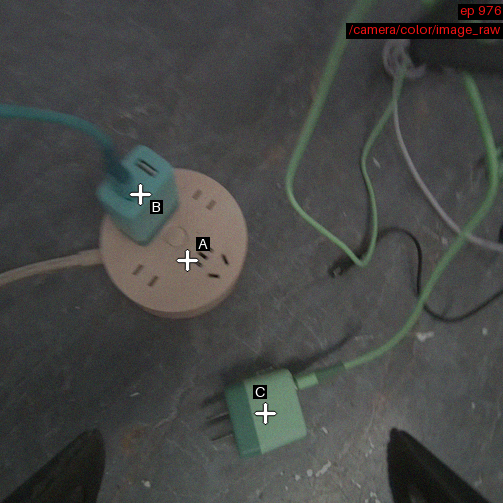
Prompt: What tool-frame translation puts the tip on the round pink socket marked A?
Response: 3.8 cm left, then 0.2 cm up, then 12.7 cm forward

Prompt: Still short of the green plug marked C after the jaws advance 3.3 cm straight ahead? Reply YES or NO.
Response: YES

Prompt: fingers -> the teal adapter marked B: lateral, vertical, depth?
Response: 5.6 cm left, then 4.9 cm up, then 10.6 cm forward

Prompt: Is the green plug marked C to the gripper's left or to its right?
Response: right

